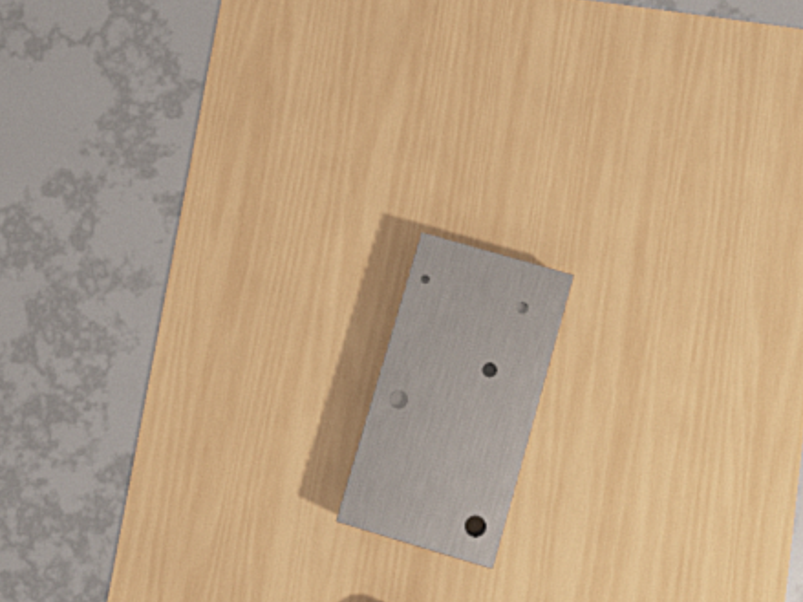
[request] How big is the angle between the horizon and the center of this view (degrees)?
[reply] 81
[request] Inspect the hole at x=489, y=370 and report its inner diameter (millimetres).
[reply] 8
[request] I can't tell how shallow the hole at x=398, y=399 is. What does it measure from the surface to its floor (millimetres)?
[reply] 4
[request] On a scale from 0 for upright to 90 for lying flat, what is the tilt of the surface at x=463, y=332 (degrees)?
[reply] 90
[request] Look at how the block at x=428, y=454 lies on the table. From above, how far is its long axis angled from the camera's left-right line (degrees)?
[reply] 74
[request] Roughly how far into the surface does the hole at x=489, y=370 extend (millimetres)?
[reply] 14
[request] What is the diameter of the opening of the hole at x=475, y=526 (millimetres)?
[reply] 11
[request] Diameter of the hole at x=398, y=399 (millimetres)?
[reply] 10
